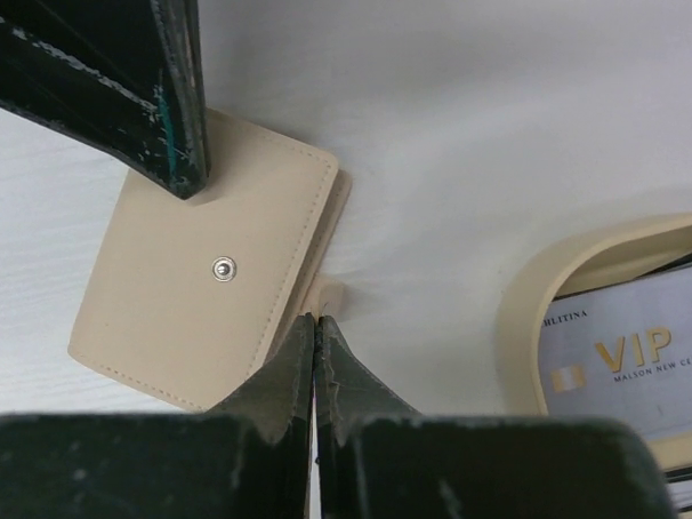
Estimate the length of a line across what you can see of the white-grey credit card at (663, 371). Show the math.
Actual span ~ 5.7 cm
Edge pixels: (640, 278), (678, 431)
Span in pixels = sqrt((678 - 640)**2 + (431 - 278)**2) = 158 px
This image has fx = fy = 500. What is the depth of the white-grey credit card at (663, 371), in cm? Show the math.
Depth = focal length * actual span / span in pixels = 500 * 5.7 / 158 = 18.0 cm
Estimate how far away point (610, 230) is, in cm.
16.4
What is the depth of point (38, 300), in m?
0.199
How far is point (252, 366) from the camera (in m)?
0.177
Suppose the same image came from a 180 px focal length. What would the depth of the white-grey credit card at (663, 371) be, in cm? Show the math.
Depth = focal length * actual span / span in pixels = 180 * 5.7 / 158 = 6.5 cm
